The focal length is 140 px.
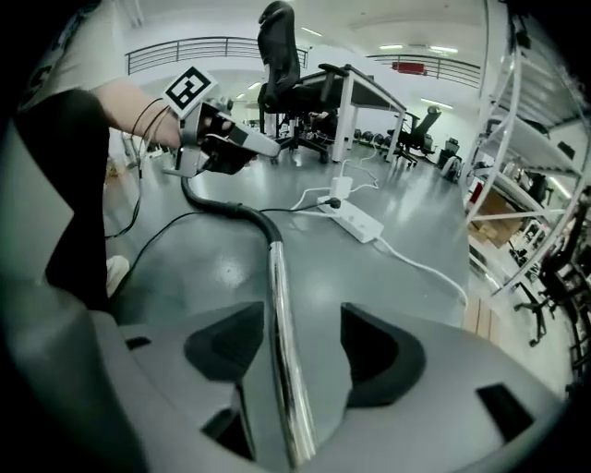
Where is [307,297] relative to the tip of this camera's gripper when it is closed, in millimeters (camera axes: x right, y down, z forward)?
(20, 64, 142)

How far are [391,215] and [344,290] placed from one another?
379 mm

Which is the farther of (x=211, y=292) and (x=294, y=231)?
(x=294, y=231)

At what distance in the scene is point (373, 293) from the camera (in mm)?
252

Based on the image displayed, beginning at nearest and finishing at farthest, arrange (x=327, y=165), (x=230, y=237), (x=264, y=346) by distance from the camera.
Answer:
(x=264, y=346) < (x=230, y=237) < (x=327, y=165)

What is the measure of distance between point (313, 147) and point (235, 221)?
35.21 inches

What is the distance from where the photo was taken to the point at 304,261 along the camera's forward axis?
30.9 cm

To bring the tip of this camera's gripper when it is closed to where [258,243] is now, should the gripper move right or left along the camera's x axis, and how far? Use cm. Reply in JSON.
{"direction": "left", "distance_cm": 10.3}

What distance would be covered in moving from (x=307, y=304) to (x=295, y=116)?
1229 mm

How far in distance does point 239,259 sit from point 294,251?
0.428ft

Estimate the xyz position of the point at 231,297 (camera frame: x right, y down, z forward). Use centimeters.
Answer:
(-13.4, 12.1, 23.9)

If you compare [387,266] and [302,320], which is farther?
[387,266]

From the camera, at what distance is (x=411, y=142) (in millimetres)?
1572

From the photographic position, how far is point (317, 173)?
80.1 cm

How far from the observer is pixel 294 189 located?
1.961 feet

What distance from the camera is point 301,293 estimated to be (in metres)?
0.254

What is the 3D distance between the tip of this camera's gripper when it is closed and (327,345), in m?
0.155

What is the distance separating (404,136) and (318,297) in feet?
8.636

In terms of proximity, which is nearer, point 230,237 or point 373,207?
point 230,237

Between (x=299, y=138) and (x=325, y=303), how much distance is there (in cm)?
120.8

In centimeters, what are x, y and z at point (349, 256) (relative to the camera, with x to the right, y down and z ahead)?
(11.7, 5.2, 32.4)

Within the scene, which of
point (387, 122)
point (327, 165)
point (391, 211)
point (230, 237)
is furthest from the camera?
point (387, 122)

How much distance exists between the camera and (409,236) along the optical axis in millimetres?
384

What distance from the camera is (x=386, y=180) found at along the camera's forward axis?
0.834 meters

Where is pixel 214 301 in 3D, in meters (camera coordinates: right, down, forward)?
(-0.166, 0.129, 0.229)

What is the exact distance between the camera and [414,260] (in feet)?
1.006

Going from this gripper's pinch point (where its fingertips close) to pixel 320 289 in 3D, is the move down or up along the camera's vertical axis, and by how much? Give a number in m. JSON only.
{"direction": "down", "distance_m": 0.054}
